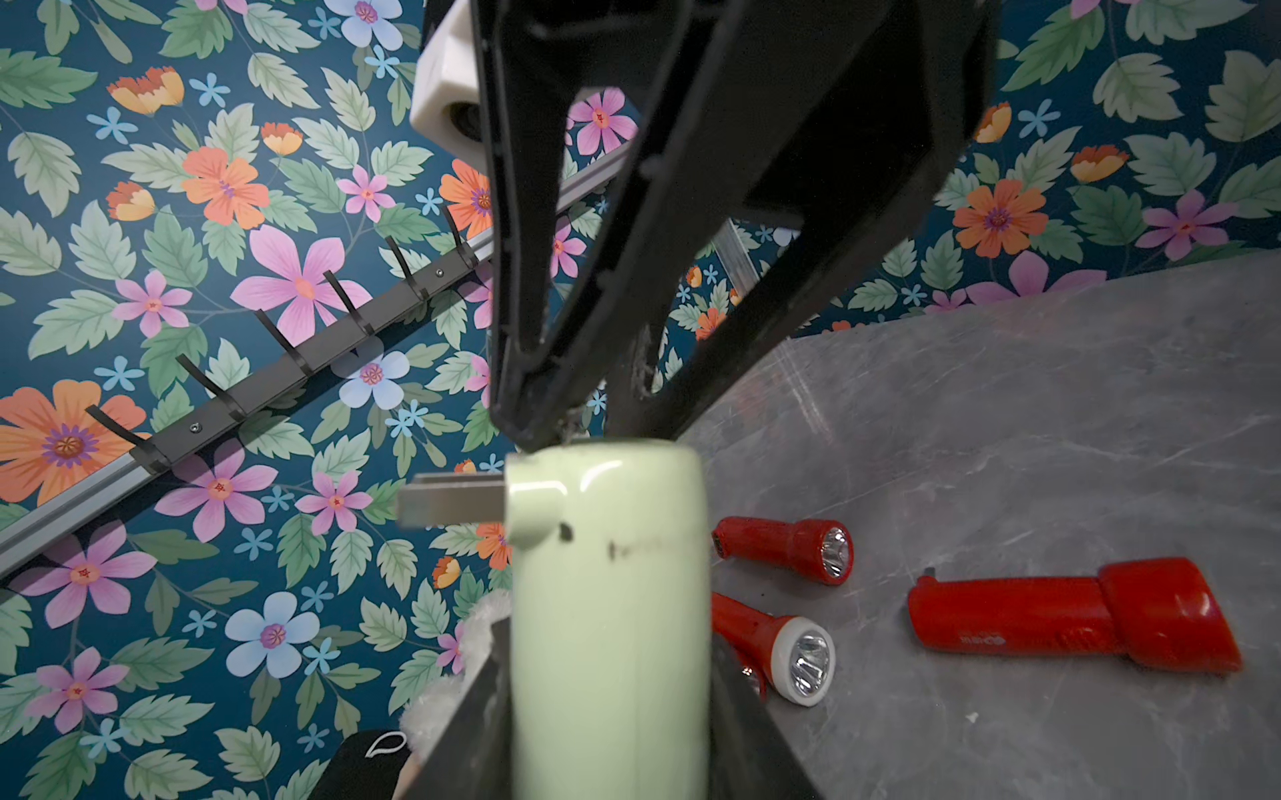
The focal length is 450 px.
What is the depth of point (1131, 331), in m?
0.391
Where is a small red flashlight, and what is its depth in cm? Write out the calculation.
Position in the image: (789, 645)
Edges: (753, 660), (796, 616)
Apparent span = √((796 - 753)² + (660 - 616)²) = 62 px
Actual span ≈ 4.0 cm
Depth = focal length · actual span / apparent span = 450 · 4.0 / 62 = 29.0 cm
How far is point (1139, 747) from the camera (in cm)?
20.1
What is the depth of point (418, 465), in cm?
58.1
